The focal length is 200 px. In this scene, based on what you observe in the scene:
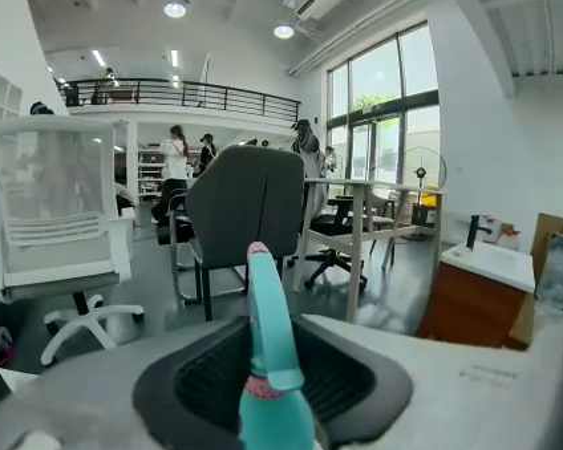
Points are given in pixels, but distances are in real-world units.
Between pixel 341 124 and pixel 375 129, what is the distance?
95.0 centimetres

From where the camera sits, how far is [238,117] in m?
4.617

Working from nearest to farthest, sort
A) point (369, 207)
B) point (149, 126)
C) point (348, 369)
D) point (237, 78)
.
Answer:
point (348, 369) → point (369, 207) → point (149, 126) → point (237, 78)

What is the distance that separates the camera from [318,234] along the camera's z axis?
1.055 m

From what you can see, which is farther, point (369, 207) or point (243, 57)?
point (243, 57)

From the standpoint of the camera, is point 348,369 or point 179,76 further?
point 179,76

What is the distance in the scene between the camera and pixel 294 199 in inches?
27.36

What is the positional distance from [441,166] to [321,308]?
3222mm

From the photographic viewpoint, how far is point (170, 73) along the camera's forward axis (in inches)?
159.28

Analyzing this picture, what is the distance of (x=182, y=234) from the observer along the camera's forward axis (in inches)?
37.26

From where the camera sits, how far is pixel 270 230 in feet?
2.260

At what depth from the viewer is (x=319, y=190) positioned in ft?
4.461

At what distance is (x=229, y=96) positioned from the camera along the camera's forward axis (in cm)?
454.4

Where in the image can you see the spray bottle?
[271, 402]

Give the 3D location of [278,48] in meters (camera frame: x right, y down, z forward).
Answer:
(0.015, -4.976, 4.508)

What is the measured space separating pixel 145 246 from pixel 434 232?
2625 millimetres

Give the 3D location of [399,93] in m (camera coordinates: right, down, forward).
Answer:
(2.340, -2.505, 3.202)

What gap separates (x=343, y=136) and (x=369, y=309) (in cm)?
452.2
